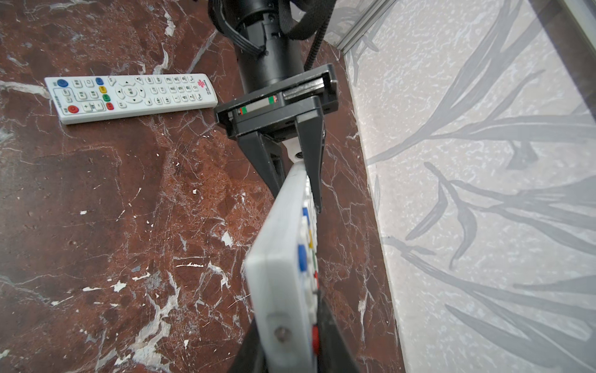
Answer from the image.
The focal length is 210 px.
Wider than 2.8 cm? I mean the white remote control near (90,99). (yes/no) yes
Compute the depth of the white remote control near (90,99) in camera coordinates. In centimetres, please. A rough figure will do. around 24 cm
